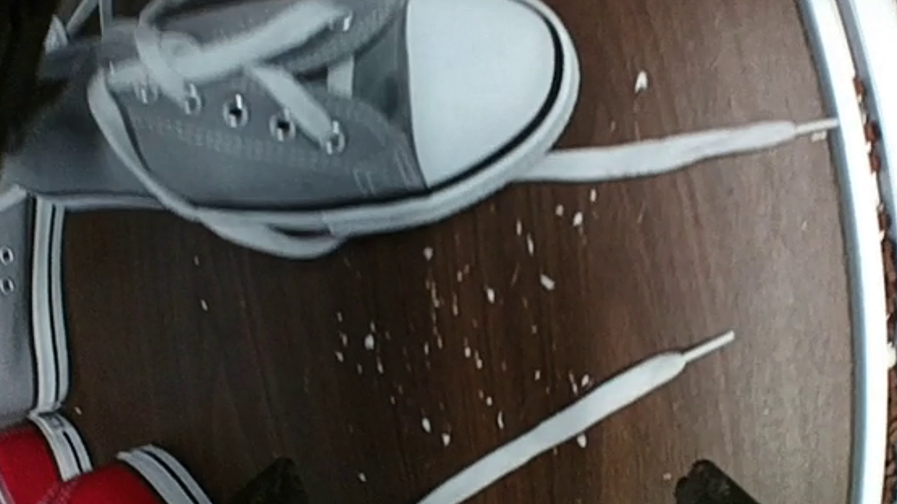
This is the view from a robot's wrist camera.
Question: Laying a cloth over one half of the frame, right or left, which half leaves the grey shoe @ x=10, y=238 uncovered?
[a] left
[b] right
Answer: [b] right

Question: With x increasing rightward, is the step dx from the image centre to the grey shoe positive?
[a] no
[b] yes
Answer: [a] no

